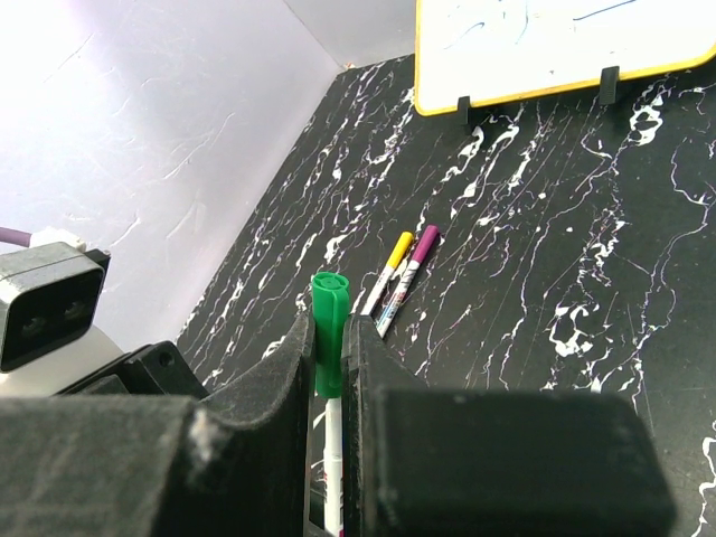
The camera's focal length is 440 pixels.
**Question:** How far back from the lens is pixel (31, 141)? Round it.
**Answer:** 58 centimetres.

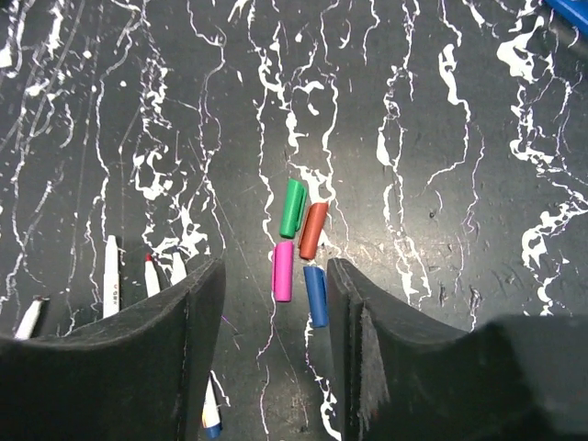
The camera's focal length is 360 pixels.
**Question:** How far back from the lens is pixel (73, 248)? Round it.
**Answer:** 28 centimetres.

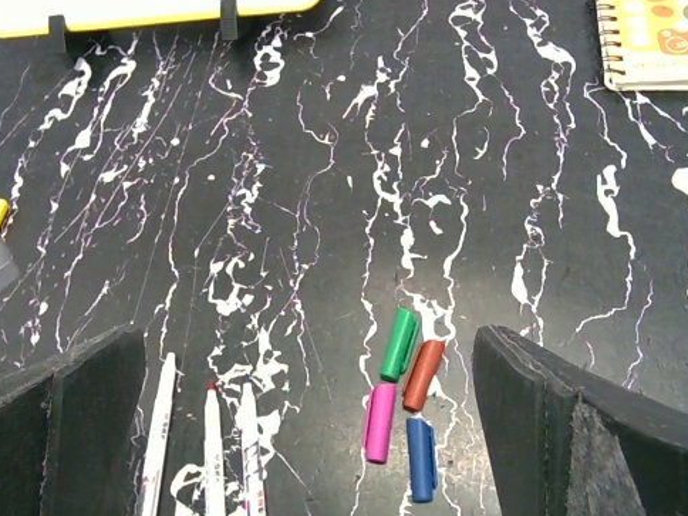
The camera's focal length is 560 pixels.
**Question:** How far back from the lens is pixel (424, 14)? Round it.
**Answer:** 45 centimetres.

